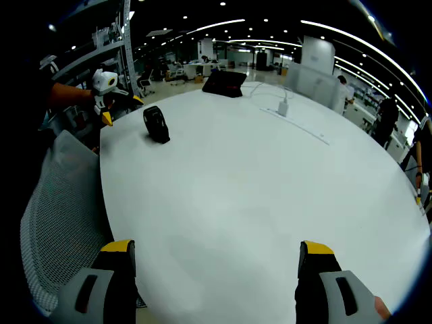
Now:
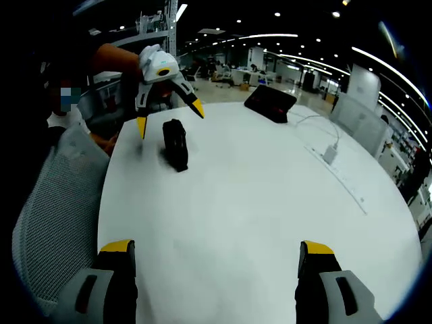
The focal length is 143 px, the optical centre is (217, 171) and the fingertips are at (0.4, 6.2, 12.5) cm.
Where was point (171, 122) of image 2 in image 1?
[149, 109]
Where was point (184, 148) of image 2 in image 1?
[164, 126]
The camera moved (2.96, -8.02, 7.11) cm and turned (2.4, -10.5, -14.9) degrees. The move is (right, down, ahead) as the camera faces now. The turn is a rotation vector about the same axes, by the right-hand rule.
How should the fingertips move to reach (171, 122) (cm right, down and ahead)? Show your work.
In image 1: (149, 109)
Lens distortion: too large to triangulate
Depth ~ 30.0 cm
Right of the camera ~ -10.6 cm
Down from the camera ~ -11.1 cm
Offset = (right, down, depth) - fingertips = (-10.6, -11.1, 30.0) - (0.4, 6.2, 12.5) = (-11.0, -17.3, 17.5) cm
Would the fingertips close on that exact spot? no
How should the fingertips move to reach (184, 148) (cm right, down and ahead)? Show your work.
In image 1: (164, 126)
Lens distortion: too large to triangulate
Depth ~ 29.8 cm
Right of the camera ~ -7.1 cm
Down from the camera ~ -4.8 cm
Offset = (right, down, depth) - fingertips = (-7.1, -4.8, 29.8) - (0.4, 6.2, 12.5) = (-7.5, -11.0, 17.3) cm
Would the fingertips close on that exact spot? no
